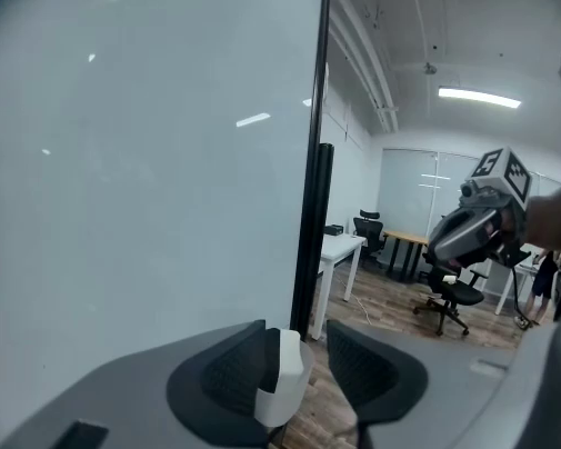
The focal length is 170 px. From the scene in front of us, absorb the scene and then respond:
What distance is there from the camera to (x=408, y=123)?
2596mm

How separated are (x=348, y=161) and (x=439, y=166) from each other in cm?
193.5

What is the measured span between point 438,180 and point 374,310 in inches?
107.90

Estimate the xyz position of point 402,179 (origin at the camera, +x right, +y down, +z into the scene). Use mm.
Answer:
(2377, -936, 2803)

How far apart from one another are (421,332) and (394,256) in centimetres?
173.9

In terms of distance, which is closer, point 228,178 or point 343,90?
point 228,178

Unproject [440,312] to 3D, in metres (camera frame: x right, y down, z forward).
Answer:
(1.809, 0.973, 1.269)

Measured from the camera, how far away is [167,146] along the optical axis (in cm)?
8.0

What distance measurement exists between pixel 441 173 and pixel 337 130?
2268mm

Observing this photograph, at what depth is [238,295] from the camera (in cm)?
13.5

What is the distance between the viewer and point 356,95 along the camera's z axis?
226.2 cm

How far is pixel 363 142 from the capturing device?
2717 mm

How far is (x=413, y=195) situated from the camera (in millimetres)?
2683

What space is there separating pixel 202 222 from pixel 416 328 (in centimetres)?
209.6

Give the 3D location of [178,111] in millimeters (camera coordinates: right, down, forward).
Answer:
(-58, -64, 79)

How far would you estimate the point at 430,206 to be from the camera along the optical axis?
8.150 ft

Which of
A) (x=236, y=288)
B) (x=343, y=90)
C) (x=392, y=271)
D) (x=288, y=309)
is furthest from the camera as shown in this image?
(x=392, y=271)

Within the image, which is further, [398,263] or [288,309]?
[398,263]

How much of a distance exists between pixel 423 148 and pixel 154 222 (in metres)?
3.967

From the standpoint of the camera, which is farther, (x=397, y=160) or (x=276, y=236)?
(x=397, y=160)

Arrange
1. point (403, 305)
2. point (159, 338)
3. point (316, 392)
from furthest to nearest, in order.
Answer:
point (403, 305) > point (316, 392) > point (159, 338)

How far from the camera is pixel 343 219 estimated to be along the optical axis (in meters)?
2.573

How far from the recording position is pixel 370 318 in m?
1.447
